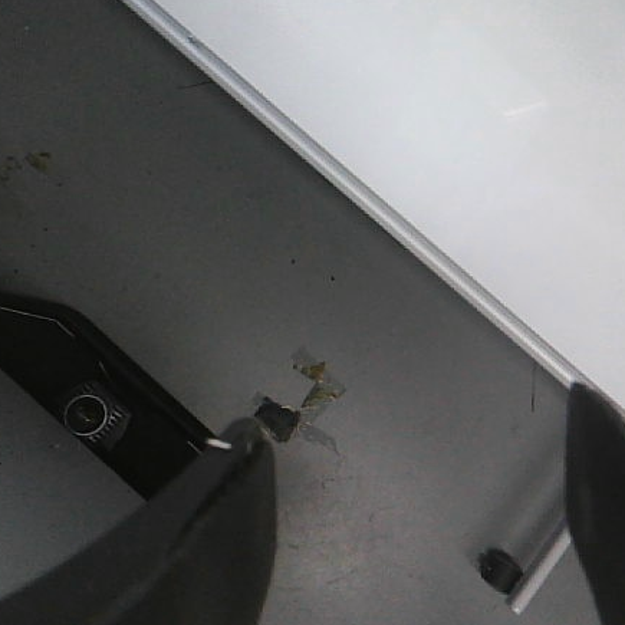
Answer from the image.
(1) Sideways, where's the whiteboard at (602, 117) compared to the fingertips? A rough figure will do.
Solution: Probably 4 inches to the right.
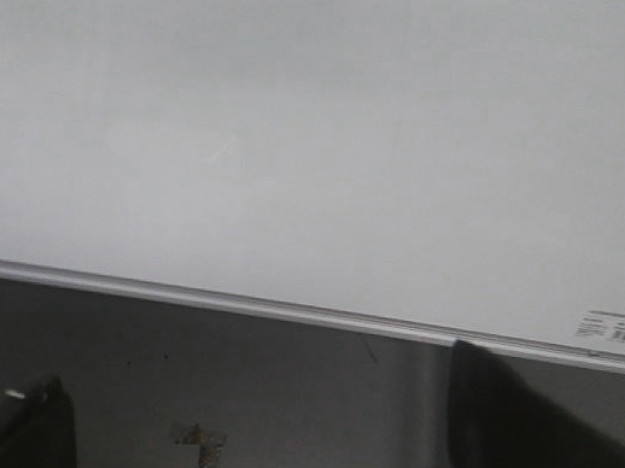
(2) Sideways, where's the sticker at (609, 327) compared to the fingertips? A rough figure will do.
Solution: Probably 9 inches to the right.
